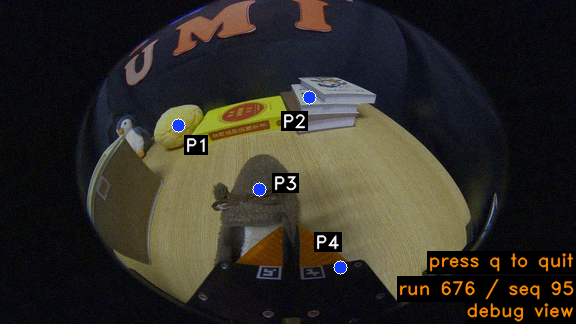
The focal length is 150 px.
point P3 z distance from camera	15 centimetres
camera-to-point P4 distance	6 centimetres
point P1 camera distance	29 centimetres
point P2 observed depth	34 centimetres
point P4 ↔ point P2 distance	39 centimetres
